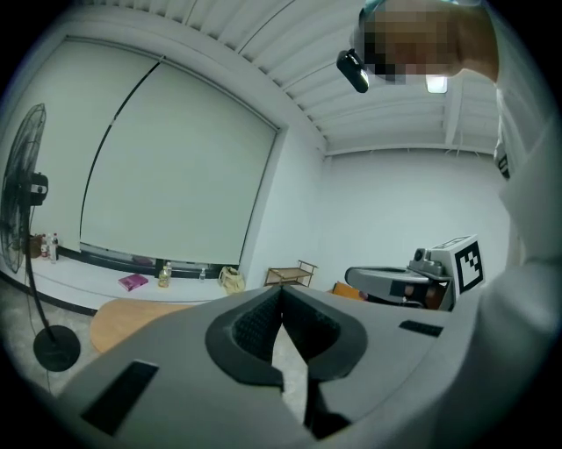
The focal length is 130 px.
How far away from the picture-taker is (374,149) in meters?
1.478

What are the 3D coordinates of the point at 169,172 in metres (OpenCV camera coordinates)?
(-0.935, -0.439, 0.904)

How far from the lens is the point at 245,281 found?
54.97 inches

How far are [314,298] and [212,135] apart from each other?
151.6 centimetres

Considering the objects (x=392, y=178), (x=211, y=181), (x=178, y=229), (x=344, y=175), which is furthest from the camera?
(x=344, y=175)

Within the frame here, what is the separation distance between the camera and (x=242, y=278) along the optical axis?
1438 mm

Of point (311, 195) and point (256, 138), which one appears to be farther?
point (311, 195)

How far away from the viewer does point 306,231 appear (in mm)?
1983

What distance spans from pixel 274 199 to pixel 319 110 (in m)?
1.351

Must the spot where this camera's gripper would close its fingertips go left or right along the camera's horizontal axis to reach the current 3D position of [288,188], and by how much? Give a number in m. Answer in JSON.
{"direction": "right", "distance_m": 0.105}

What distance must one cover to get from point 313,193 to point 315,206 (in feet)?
0.709

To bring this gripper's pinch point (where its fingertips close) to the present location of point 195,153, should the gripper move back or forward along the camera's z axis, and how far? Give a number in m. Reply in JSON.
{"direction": "forward", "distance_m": 0.905}

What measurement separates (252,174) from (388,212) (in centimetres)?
171.9

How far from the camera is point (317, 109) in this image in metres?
1.384

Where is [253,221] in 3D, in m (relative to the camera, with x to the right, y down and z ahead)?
(-0.301, -0.023, 1.513)

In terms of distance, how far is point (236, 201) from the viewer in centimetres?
139.3

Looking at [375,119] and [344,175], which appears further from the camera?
[344,175]

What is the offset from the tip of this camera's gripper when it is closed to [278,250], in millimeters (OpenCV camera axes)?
(-16, 289, 1547)

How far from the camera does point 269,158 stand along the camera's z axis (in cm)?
157.5

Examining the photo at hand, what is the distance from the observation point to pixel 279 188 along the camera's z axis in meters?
1.529

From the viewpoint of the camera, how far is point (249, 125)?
1317mm

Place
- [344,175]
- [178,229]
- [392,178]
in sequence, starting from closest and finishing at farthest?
[178,229]
[392,178]
[344,175]

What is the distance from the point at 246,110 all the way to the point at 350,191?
1.718 m

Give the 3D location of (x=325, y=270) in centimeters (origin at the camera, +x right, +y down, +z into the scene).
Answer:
(66.0, 67.9, 179.3)

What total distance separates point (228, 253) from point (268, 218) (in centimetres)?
58.9

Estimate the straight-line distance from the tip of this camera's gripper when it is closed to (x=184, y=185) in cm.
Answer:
130.1

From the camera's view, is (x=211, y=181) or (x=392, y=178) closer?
(x=211, y=181)
